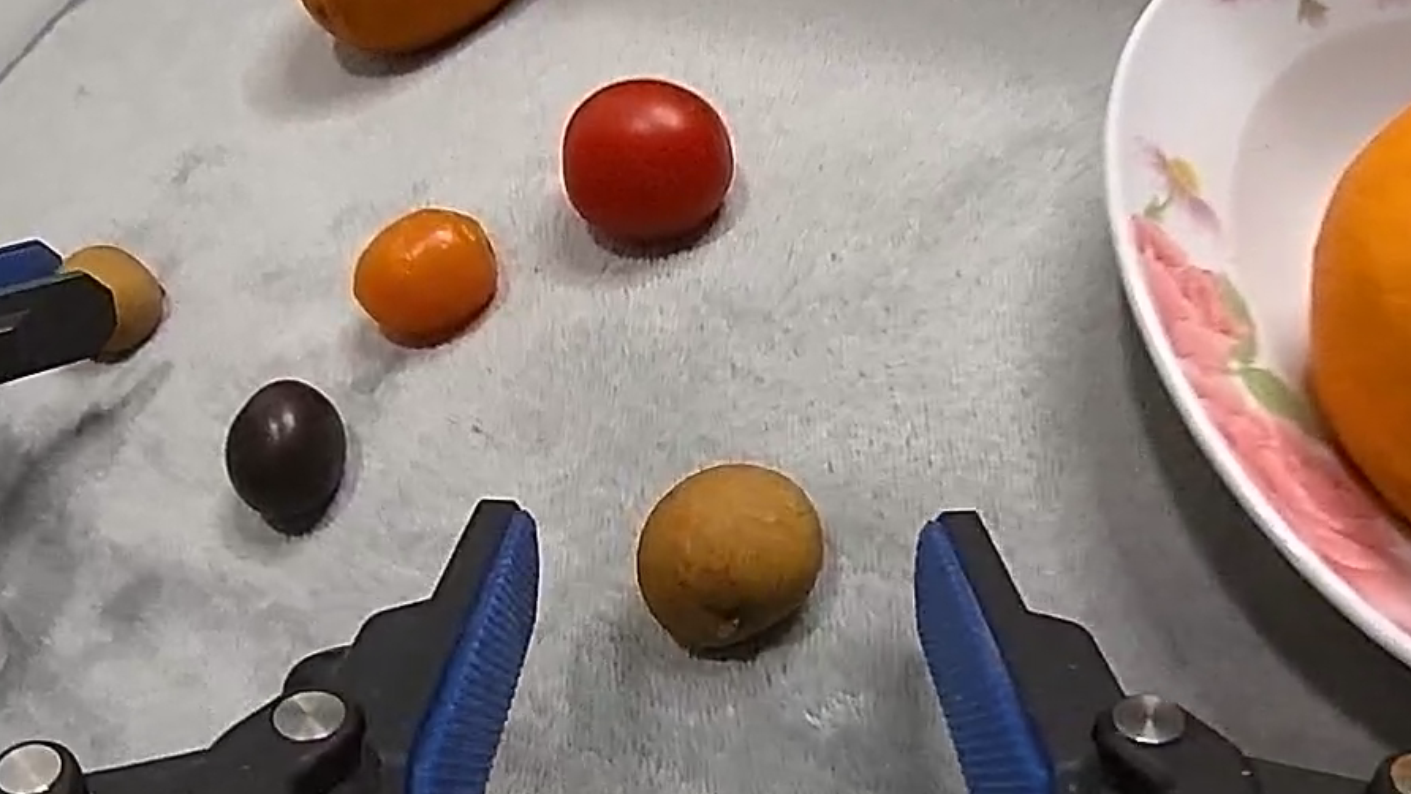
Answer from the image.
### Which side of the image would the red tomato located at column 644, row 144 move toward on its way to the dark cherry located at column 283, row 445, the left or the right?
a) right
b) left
b

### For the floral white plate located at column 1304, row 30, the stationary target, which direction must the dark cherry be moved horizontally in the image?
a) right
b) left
a

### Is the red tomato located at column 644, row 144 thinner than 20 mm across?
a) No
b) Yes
a

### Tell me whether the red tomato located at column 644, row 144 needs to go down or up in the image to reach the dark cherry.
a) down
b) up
a

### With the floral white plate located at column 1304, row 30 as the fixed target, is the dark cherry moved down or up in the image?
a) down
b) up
b

